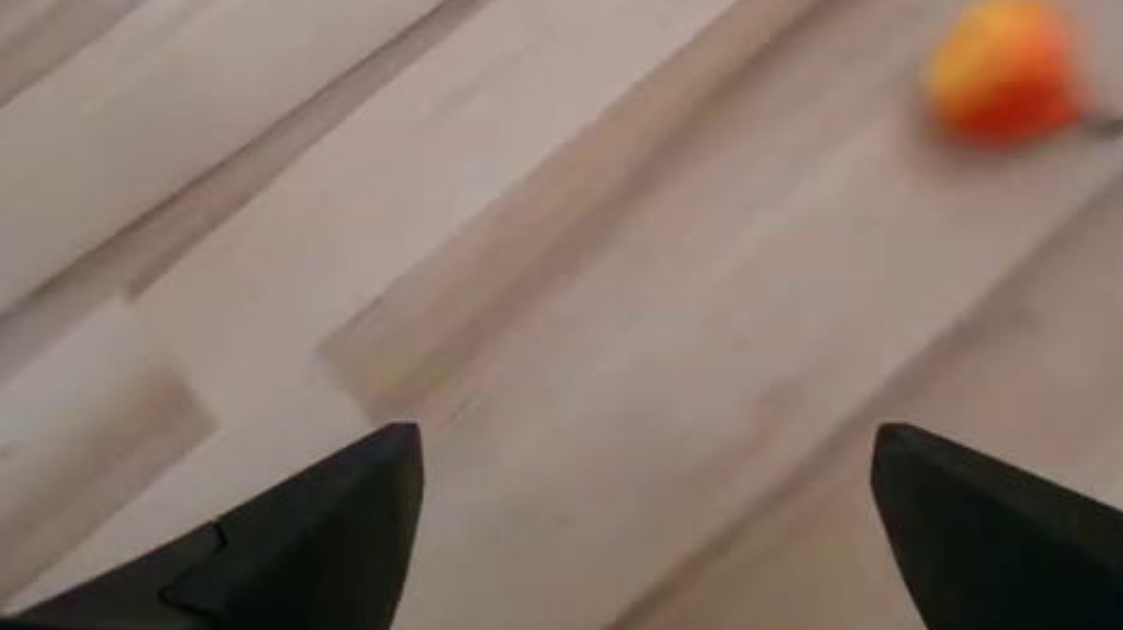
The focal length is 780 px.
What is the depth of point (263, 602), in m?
0.064
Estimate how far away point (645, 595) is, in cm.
16.9
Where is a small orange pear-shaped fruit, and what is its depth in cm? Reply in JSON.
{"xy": [1006, 97], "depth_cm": 16.3}
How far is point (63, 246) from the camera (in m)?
0.201
